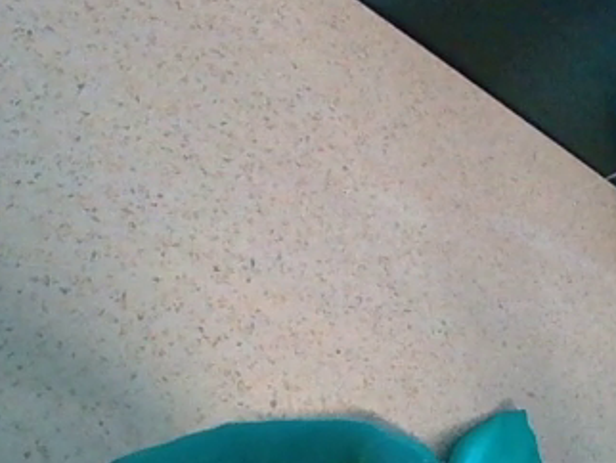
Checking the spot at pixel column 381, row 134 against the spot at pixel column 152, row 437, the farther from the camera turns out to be the spot at pixel column 381, row 134.
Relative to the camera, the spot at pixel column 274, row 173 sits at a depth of 0.485 meters.
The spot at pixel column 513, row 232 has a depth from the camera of 0.645 meters.
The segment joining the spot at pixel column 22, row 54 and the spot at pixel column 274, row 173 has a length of 0.164 meters.
